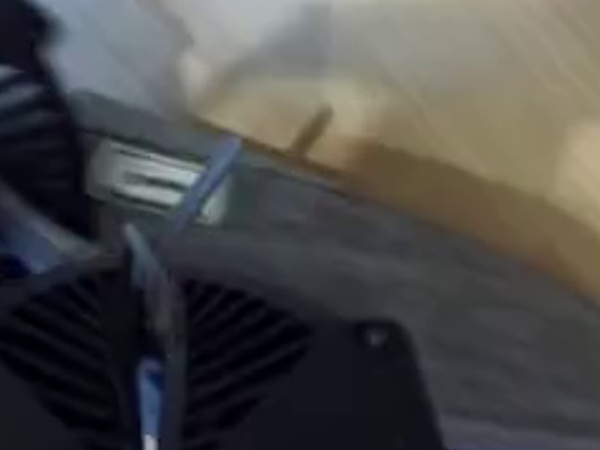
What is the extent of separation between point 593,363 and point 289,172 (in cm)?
9.0

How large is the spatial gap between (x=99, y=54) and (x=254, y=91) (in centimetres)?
5.5

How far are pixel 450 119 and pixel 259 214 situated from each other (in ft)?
0.30

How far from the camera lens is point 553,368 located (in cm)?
24.2

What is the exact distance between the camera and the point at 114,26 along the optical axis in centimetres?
30.8

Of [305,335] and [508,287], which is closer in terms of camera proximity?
[305,335]

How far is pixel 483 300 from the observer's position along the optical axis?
0.814 feet

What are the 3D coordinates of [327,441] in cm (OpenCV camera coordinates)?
(0.3, 2.9, 12.7)

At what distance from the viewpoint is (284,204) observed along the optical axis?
24.8 centimetres

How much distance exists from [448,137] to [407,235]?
66 mm

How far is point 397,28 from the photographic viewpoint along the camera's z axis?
0.30 metres

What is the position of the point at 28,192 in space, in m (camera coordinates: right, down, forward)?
(-0.062, -0.007, 0.203)

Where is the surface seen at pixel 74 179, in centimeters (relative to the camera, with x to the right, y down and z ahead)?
(-5.3, -1.1, 20.9)

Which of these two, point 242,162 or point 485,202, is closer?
point 242,162

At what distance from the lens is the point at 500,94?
30.6cm

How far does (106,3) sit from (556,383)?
7.23 inches

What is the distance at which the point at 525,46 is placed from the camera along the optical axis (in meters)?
0.30

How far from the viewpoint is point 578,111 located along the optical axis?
0.31m

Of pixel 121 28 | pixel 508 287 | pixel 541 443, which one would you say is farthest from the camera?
pixel 121 28

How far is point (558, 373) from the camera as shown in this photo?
0.24 meters

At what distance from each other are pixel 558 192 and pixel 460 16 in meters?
0.06

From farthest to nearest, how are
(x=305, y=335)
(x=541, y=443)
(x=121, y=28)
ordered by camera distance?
(x=121, y=28) → (x=541, y=443) → (x=305, y=335)
